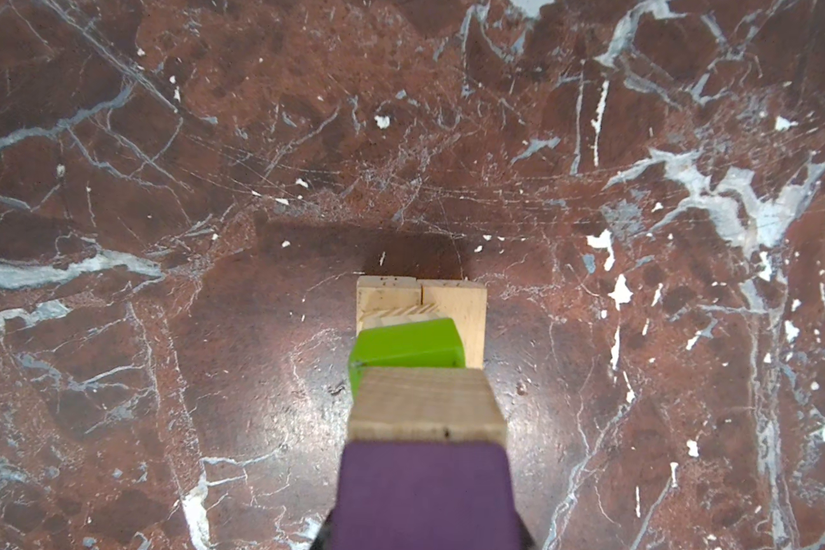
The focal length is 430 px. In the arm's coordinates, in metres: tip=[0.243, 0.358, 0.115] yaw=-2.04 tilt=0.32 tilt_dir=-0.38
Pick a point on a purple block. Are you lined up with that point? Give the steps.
Purple block: pixel (427, 547)
Going straight down, the gripper lands at: (419, 363)
Offset right in the picture ≈ 0.003 m
Offset up in the picture ≈ 0.015 m (measured in the arm's xy plane; from this camera angle, the point appears below the landing spot)
Picture right, in the arm's axes = (cos(yaw), sin(yaw)) = (cos(-2.04), sin(-2.04)) = (-0.452, -0.892)
Picture up, in the arm's axes = (-sin(yaw), cos(yaw)) = (0.892, -0.452)
Move = offset right · picture right + offset up · picture up = 0.003 · (-0.452, -0.892) + 0.015 · (0.892, -0.452) = (0.012, -0.009) m
Target = tip + move = (0.243, 0.358) + (0.012, -0.009) = (0.255, 0.349) m
Length of the move = √(0.012² + (-0.009)²) = 0.015 m
Lined up (within 0.02 m)? 0.015 < 0.02, so yes
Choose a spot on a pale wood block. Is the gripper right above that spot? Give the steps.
Pale wood block: pixel (410, 404)
Going straight down, the gripper lands at: (419, 363)
Offset right in the picture ≈ 0.000 m
Offset up in the picture ≈ 0.028 m (measured in the arm's xy plane; from this camera angle, the point appears below the landing spot)
Picture right, in the arm's axes = (cos(yaw), sin(yaw)) = (cos(-2.04), sin(-2.04)) = (-0.452, -0.892)
Picture up, in the arm's axes = (-sin(yaw), cos(yaw)) = (0.892, -0.452)
Move = offset right · picture right + offset up · picture up = 0.000 · (-0.452, -0.892) + 0.028 · (0.892, -0.452) = (0.025, -0.013) m
Target = tip + move = (0.243, 0.358) + (0.025, -0.013) = (0.268, 0.345) m
Length of the move = √(0.025² + (-0.013)²) = 0.028 m
Lined up (within 0.02 m)? 0.028 ≥ 0.02, so no
